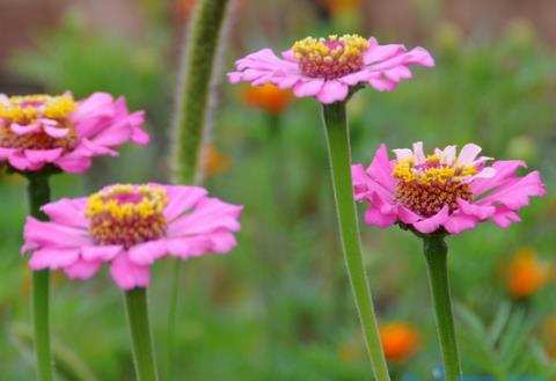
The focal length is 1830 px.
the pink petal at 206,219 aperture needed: 0.9 cm
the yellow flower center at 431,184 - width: 2.0 cm
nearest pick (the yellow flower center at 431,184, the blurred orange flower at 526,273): the yellow flower center
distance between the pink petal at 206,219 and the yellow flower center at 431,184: 6.9 cm
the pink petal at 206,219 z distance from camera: 49.6 cm
